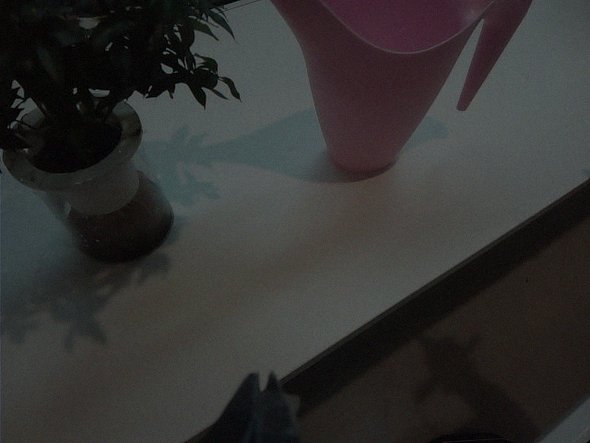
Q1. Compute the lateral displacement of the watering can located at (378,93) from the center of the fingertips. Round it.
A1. right: 3 inches

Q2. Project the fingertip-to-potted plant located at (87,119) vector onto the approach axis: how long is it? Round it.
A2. 11 inches

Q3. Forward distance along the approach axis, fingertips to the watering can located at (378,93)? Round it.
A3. 13 inches

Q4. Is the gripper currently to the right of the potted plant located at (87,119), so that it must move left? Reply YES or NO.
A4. YES

